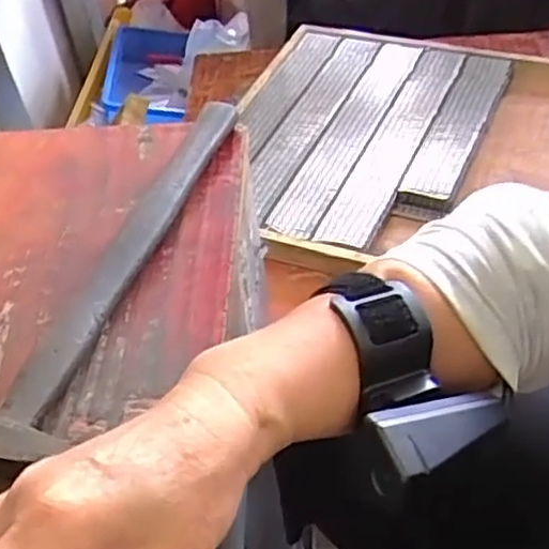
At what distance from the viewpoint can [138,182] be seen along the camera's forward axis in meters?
0.457

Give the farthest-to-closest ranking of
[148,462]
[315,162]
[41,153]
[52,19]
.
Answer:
[52,19] > [315,162] > [41,153] > [148,462]

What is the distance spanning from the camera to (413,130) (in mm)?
813

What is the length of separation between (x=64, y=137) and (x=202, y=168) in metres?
0.115

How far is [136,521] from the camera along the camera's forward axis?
0.738ft

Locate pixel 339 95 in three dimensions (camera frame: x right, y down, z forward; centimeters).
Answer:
(7.8, -21.4, 86.9)

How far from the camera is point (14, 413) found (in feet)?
1.028

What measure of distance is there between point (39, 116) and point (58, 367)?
4.766 ft

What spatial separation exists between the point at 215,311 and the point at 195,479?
141 millimetres

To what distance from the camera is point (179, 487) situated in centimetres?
23.3

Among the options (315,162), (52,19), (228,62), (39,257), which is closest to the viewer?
(39,257)

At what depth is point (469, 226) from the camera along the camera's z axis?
33.2 cm

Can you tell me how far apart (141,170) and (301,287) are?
26.4 cm

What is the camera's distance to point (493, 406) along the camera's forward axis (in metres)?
0.297

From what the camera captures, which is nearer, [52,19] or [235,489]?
[235,489]

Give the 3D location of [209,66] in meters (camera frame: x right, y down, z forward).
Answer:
(-0.089, -0.284, 0.996)

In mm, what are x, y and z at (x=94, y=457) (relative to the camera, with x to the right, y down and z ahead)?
(-60, 61, 235)

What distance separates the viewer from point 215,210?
429 mm

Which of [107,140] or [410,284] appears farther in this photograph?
[107,140]

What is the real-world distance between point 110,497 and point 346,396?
10.2 cm

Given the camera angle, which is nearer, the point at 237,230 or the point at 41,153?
the point at 237,230

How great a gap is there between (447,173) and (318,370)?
52.6 cm

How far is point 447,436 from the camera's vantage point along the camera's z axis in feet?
0.904
